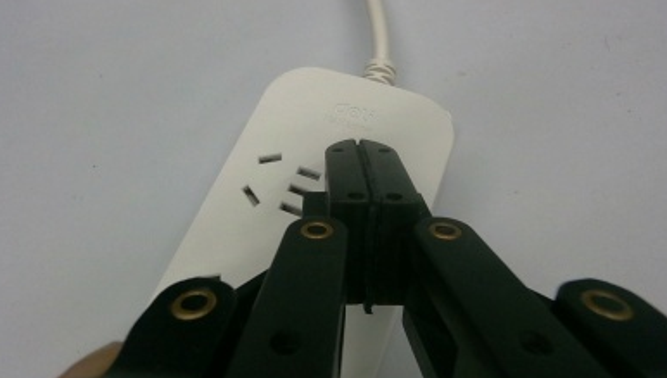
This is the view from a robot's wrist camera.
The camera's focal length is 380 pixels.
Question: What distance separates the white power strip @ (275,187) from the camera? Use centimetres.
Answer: 12.1 cm

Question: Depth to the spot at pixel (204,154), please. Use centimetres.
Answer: 16.5 cm

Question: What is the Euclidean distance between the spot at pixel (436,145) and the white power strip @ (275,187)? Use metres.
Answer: 0.053 m

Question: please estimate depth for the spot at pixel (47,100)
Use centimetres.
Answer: 18.8 cm

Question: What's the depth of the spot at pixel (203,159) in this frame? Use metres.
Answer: 0.164 m

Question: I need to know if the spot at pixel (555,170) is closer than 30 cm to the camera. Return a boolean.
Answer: true

